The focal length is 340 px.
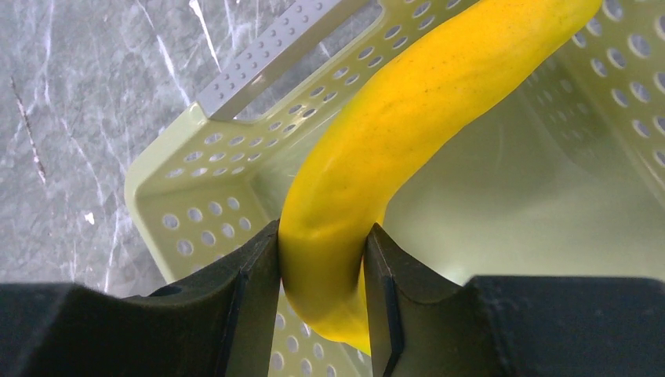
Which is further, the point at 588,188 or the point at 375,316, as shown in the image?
the point at 588,188

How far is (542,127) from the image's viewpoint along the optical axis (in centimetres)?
16.9

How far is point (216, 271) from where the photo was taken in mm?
89

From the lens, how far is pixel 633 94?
0.135 m

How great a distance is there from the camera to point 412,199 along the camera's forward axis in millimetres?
196

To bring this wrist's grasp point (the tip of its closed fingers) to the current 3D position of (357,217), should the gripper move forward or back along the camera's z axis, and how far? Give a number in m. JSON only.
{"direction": "back", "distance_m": 0.034}

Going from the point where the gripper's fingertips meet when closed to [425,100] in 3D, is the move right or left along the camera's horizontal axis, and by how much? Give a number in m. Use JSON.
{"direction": "right", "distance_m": 0.031}

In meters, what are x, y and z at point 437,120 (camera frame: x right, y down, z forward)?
(0.030, -0.020, 0.103)

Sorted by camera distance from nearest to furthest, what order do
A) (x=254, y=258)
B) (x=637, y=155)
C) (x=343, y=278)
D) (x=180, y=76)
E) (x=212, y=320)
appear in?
(x=212, y=320)
(x=254, y=258)
(x=343, y=278)
(x=637, y=155)
(x=180, y=76)

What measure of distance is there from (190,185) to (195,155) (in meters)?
0.028

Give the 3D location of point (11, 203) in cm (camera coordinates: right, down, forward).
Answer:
(-33.1, 1.7, 34.0)

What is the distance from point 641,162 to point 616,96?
3.6 centimetres

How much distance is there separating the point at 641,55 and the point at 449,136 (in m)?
0.077

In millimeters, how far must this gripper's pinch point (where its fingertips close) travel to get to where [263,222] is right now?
83

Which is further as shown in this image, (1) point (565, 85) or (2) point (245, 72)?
(1) point (565, 85)

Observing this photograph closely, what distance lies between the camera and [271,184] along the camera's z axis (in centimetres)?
22.6

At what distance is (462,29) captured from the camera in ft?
0.319

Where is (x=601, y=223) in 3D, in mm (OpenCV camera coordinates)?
(128, 18, 165)

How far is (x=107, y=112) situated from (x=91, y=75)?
0.113 ft

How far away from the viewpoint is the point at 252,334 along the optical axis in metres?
0.091

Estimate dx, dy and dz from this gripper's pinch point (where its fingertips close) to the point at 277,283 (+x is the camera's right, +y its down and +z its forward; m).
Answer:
(-0.017, 0.017, -0.021)

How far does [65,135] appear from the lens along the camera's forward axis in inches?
11.75

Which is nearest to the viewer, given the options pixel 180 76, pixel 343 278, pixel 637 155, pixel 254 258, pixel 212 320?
pixel 212 320

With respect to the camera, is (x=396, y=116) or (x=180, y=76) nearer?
(x=396, y=116)

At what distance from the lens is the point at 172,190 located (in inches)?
6.68

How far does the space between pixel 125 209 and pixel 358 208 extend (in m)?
0.252

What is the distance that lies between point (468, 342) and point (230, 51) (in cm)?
23.4
